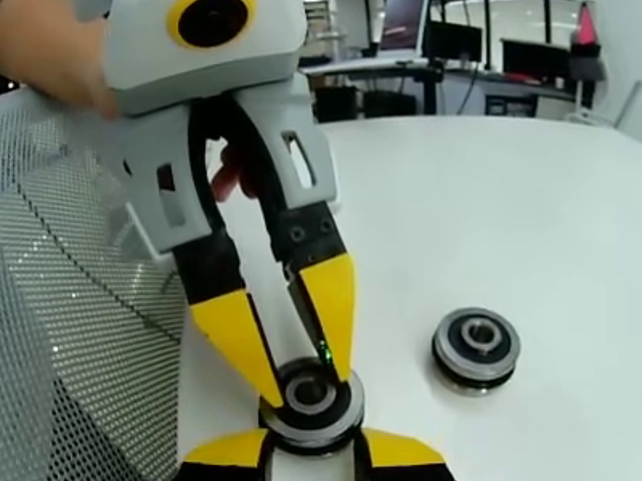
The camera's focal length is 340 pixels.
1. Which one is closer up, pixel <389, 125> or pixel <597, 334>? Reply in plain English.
The nearer one is pixel <597, 334>.
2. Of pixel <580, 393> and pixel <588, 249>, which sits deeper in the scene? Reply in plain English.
It's pixel <588, 249>.
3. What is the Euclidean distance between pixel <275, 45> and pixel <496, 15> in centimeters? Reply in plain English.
Just about 372.0 cm.
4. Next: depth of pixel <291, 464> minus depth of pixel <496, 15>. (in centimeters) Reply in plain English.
Around -238.6 cm, I think.
